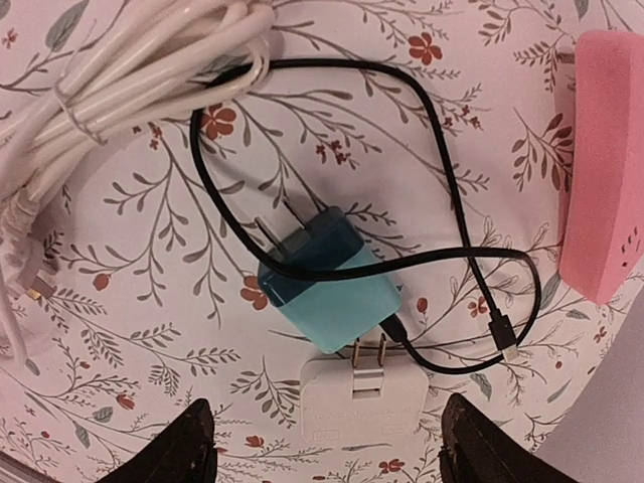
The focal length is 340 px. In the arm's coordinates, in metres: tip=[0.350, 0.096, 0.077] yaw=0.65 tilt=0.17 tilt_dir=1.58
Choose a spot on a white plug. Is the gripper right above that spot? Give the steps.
White plug: at (357, 408)
Spot straight below the gripper: (316, 342)
Error right in the image ≈ 0.020 m
Error up in the image ≈ -0.048 m
Image right, in the arm's axes = (cos(yaw), sin(yaw)) = (cos(0.65), sin(0.65)) = (0.796, 0.605)
Image up, in the arm's axes = (-sin(yaw), cos(yaw)) = (-0.605, 0.796)
Move = error right * image right + error up * image up = 0.020 * (0.796, 0.605) + (-0.048) * (-0.605, 0.796) = (0.045, -0.026) m
New position = tip + move = (0.350, 0.096) + (0.045, -0.026) = (0.395, 0.070) m
Length of the move = sqrt(0.045^2 + (-0.026)^2) = 0.052 m
Lined up (within 0.02 m)? 0.052 >= 0.02, so no
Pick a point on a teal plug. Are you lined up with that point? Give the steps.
Teal plug: at (338, 287)
Spot straight below the gripper: (316, 342)
Error right in the image ≈ 0.009 m
Error up in the image ≈ 0.025 m
Image right, in the arm's axes = (cos(yaw), sin(yaw)) = (cos(0.65), sin(0.65)) = (0.796, 0.605)
Image up, in the arm's axes = (-sin(yaw), cos(yaw)) = (-0.605, 0.796)
Move = error right * image right + error up * image up = 0.009 * (0.796, 0.605) + 0.025 * (-0.605, 0.796) = (-0.008, 0.025) m
New position = tip + move = (0.350, 0.096) + (-0.008, 0.025) = (0.342, 0.121) m
Length of the move = sqrt((-0.008)^2 + 0.025^2) = 0.026 m
Lined up (within 0.02 m)? 0.026 >= 0.02, so no
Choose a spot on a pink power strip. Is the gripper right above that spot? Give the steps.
Pink power strip: at (603, 162)
Spot straight below the gripper: (316, 342)
Error right in the image ≈ 0.123 m
Error up in the image ≈ 0.075 m
Image right, in the arm's axes = (cos(yaw), sin(yaw)) = (cos(0.65), sin(0.65)) = (0.796, 0.605)
Image up, in the arm's axes = (-sin(yaw), cos(yaw)) = (-0.605, 0.796)
Move = error right * image right + error up * image up = 0.123 * (0.796, 0.605) + 0.075 * (-0.605, 0.796) = (0.053, 0.134) m
New position = tip + move = (0.350, 0.096) + (0.053, 0.134) = (0.403, 0.230) m
Length of the move = sqrt(0.053^2 + 0.134^2) = 0.144 m
Lined up (within 0.02 m)? 0.144 >= 0.02, so no
